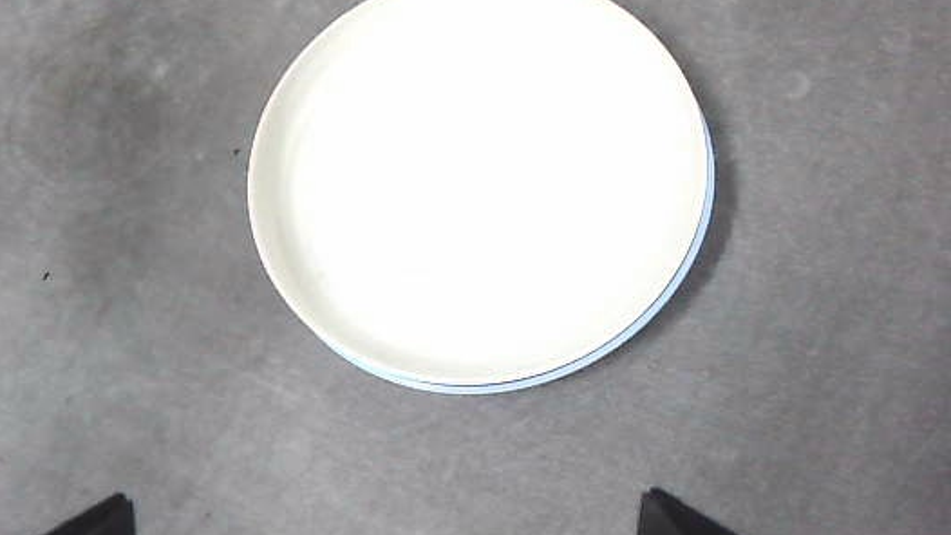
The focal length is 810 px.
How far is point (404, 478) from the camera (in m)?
0.354
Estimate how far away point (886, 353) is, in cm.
32.3
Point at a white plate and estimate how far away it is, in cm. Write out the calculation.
Pixel: (483, 167)
Opposite edges: (276, 283), (685, 78)
Size in the image = sqrt((685 - 276)**2 + (283 - 78)**2) = 457 px
Physical size ~ 20.2 cm
Distance = focal length * physical size / size in the image = 810 * 20.2 / 457 = 35.8 cm
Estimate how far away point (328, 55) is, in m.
0.428
